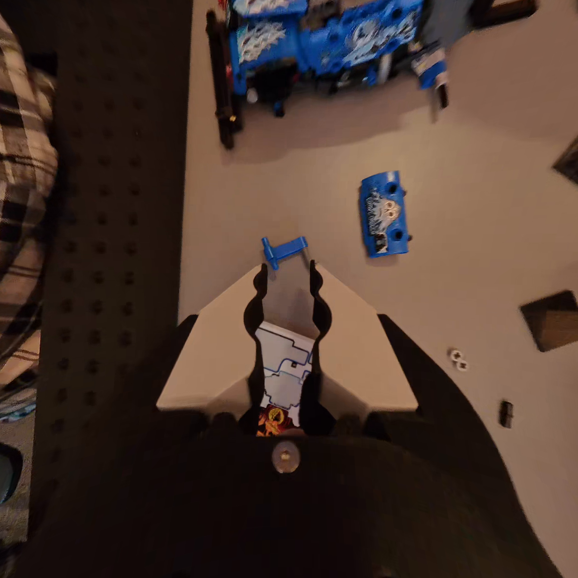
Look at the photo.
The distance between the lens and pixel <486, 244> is 17.0 cm.
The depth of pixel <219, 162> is 19.1 cm.
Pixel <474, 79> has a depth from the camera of 17.6 cm.
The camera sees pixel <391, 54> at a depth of 14.9 cm.
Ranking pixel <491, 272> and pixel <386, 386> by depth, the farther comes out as pixel <491, 272>.
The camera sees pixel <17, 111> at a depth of 15.8 cm.
